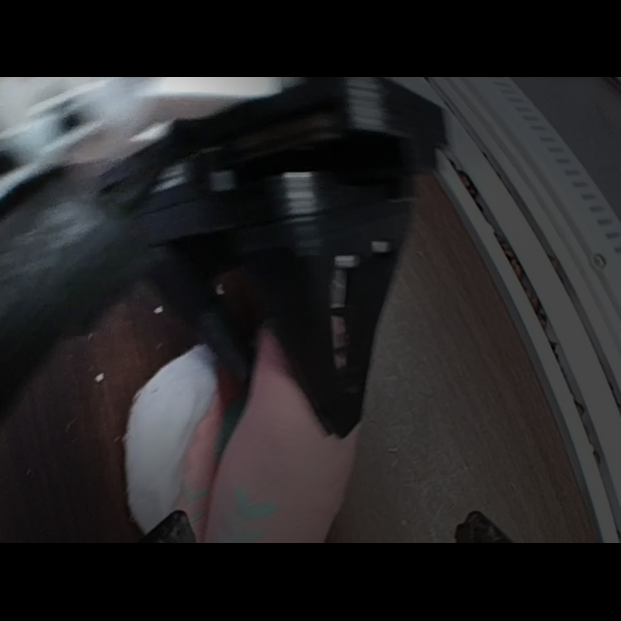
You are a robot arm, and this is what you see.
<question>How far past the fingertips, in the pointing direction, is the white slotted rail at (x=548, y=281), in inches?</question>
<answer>5.2</answer>
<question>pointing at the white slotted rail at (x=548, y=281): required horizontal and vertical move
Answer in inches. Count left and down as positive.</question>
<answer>[-4.9, -1.1]</answer>
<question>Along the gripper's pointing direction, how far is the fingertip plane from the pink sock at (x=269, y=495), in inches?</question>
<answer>1.1</answer>
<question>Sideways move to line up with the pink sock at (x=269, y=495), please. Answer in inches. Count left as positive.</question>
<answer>0.7</answer>
